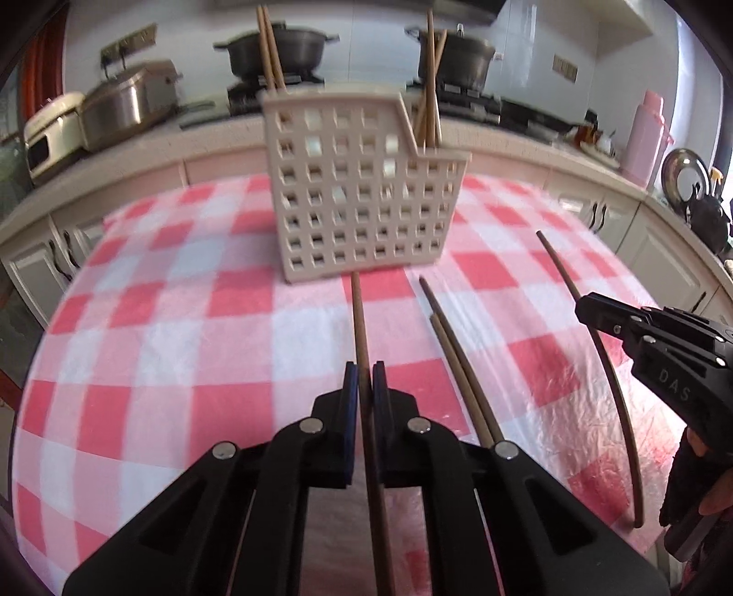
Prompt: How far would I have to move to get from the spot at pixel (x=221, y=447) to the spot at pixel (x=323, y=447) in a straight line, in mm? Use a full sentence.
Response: The straight-line distance between the spot at pixel (x=221, y=447) and the spot at pixel (x=323, y=447) is 29 millimeters.

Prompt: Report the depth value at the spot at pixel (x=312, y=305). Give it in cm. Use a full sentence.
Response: From the viewpoint of this photo, the spot at pixel (x=312, y=305) is 21.4 centimeters away.

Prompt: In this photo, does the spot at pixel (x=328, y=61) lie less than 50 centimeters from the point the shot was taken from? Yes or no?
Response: No

